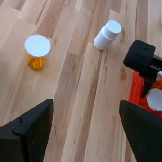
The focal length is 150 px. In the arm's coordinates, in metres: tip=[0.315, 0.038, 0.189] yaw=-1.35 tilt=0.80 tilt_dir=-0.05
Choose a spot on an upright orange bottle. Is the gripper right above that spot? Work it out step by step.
Upright orange bottle: pixel (37, 50)
Going straight down, the gripper lands at: (55, 131)
Error right in the image ≈ -0.047 m
Error up in the image ≈ 0.125 m
Image right, in the arm's axes = (cos(yaw), sin(yaw)) = (cos(-1.35), sin(-1.35)) = (0.219, -0.976)
Image up, in the arm's axes = (-sin(yaw), cos(yaw)) = (0.976, 0.219)
Move = error right · image right + error up · image up = -0.047 · (0.219, -0.976) + 0.125 · (0.976, 0.219) = (0.112, 0.073) m
Target = tip + move = (0.315, 0.038) + (0.112, 0.073) = (0.427, 0.111) m
Distance to move = √(0.112² + 0.073²) = 0.134 m
Lined up (within 0.02 m)? 0.134 ≥ 0.02, so no
